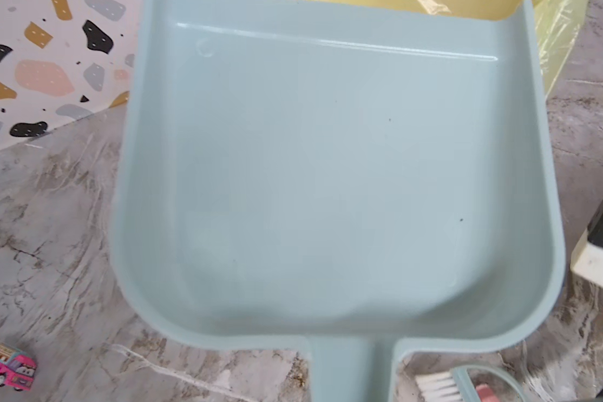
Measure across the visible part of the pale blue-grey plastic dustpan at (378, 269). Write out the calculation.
Actual size: about 11.4 cm
Endpoints: (110, 237), (558, 291)
Apparent size = sqrt((558 - 110)^2 + (291 - 237)^2) = 451 px
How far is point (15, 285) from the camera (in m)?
0.440
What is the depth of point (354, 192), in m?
0.121
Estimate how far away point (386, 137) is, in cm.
12.5
